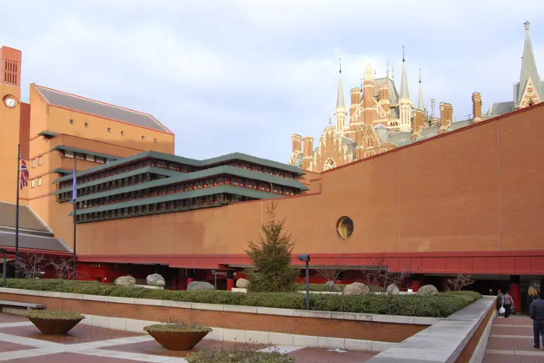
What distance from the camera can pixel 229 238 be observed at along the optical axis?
51.9 meters

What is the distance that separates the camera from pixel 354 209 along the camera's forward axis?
4129 centimetres

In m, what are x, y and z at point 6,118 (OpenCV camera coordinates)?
(-38.12, -8.98, 78.25)

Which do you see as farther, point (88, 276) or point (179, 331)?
point (88, 276)

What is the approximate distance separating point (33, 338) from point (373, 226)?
27.4 metres

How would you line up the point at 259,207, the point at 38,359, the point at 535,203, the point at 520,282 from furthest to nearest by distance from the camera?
the point at 259,207 → the point at 520,282 → the point at 535,203 → the point at 38,359

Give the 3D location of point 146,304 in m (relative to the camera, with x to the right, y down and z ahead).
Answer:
(-4.43, 4.37, 19.27)

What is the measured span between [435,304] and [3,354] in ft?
36.5

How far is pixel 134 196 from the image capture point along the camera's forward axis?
65965 millimetres

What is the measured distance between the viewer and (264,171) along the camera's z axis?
65781 mm

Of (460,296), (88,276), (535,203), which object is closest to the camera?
(460,296)

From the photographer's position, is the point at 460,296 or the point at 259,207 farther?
the point at 259,207

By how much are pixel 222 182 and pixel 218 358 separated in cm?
4642

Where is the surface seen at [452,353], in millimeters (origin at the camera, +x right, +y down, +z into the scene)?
(2363, 2249, 7175)

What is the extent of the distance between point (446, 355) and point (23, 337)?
14.3 m

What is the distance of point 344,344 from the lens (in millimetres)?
14655

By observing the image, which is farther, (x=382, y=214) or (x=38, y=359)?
(x=382, y=214)

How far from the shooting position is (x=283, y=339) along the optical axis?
15767mm

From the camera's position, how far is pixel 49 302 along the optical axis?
2311 centimetres

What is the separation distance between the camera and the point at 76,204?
251 feet

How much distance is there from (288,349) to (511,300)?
20149 mm

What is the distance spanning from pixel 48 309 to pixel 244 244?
2788 cm

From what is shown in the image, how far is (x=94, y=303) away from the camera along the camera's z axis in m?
21.2
